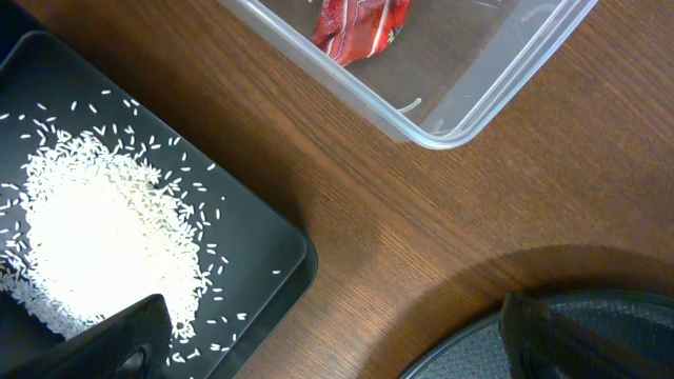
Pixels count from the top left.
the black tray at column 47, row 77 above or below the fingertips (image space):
above
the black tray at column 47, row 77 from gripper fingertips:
27.0 centimeters
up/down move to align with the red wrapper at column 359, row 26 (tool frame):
7.0 centimeters up
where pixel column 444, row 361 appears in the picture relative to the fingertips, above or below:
below
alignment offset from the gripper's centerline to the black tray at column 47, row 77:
20.2 centimeters left; 3.9 centimeters up
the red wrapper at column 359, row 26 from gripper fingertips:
18.4 centimeters
